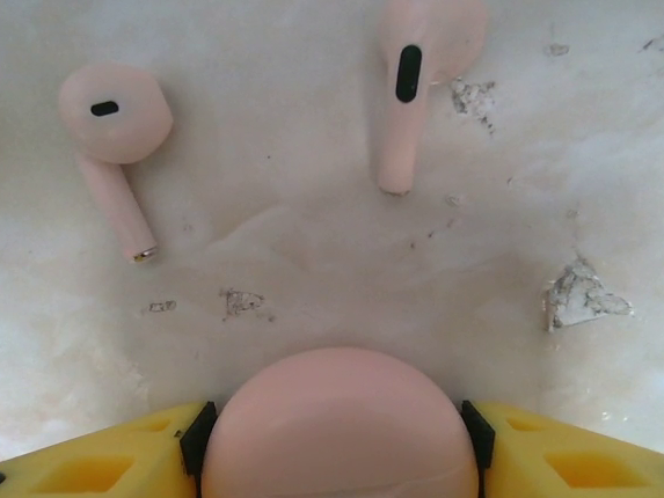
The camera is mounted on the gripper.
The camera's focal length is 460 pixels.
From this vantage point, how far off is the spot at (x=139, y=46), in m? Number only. 0.077
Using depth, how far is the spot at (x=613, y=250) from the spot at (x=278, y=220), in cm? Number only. 6.1
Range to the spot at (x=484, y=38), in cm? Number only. 7.5
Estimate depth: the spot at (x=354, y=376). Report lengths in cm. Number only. 7.4
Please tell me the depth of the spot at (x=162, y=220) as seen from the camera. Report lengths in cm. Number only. 8.4
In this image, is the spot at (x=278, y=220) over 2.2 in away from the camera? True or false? True
